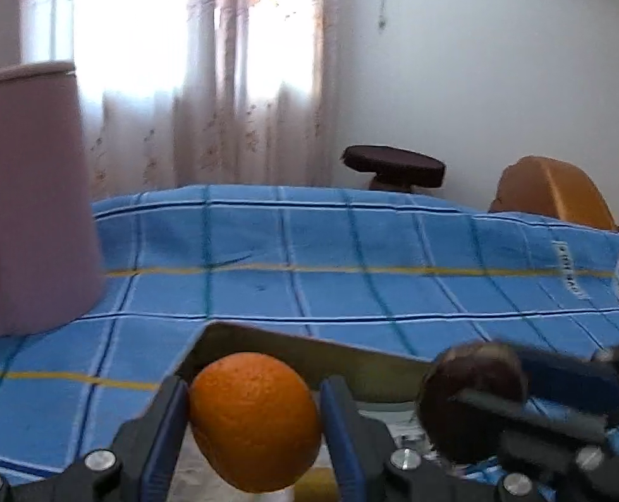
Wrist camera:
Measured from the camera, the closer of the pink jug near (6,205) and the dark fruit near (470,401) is the dark fruit.
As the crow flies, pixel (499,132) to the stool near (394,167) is 88.0 cm.
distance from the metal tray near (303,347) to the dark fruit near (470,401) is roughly 13.6 cm
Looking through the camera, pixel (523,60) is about 199.2 cm away.
